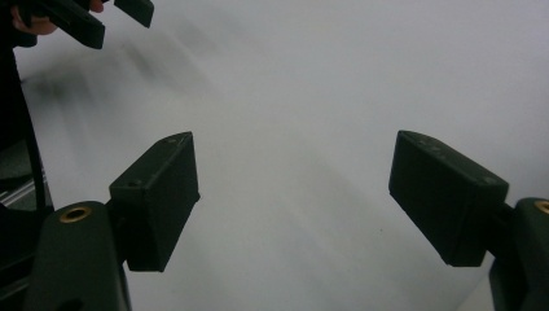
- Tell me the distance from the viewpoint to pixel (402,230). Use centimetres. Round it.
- 18 cm
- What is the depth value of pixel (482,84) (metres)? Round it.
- 0.23 m
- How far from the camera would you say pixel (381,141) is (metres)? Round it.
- 0.22 m
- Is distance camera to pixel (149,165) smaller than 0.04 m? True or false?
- False
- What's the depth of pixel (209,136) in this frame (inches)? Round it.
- 10 in
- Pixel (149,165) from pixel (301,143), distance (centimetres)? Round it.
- 17 cm
